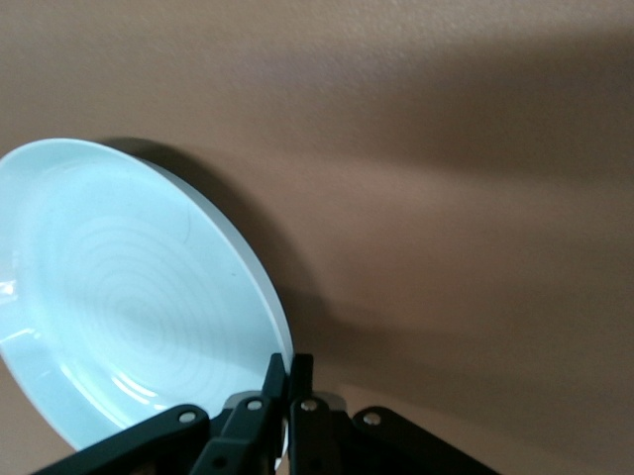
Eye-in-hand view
**please estimate depth for the plate at (128, 297)
Give it in mm. Roughly is fine.**
189

